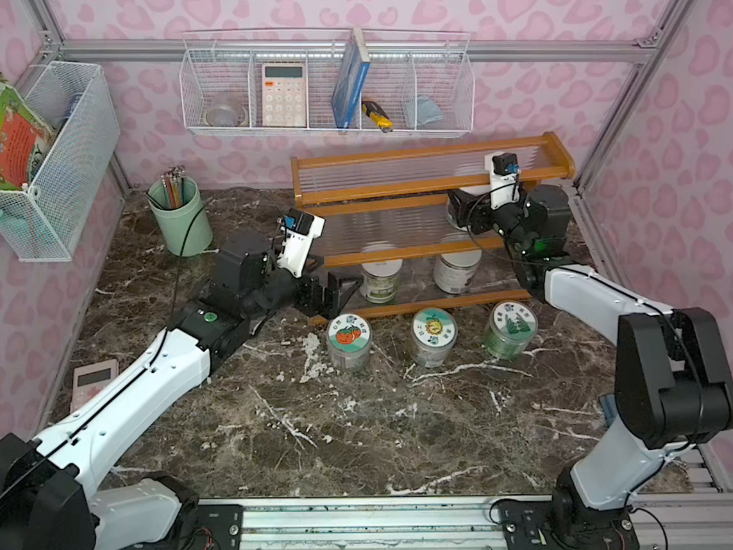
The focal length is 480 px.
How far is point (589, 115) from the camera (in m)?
1.122
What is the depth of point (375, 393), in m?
0.891
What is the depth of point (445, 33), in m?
0.969
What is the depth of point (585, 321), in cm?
61.6
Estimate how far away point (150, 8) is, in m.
0.927
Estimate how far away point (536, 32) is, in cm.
96.4
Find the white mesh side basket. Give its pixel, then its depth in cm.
(43, 219), 73.8 cm
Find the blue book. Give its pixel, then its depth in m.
(354, 72), 0.873 m
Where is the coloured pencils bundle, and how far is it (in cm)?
(173, 177), 100.8 cm
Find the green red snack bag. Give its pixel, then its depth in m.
(5, 142), 0.751 m
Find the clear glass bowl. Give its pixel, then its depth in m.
(223, 115), 0.972 m
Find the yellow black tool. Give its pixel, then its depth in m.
(378, 116), 0.947 m
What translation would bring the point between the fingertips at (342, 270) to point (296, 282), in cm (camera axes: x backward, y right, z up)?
8.5, -6.7, -0.9
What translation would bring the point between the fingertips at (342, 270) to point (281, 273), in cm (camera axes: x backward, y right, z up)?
8.2, -8.9, 0.4
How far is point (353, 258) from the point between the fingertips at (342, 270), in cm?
12.1
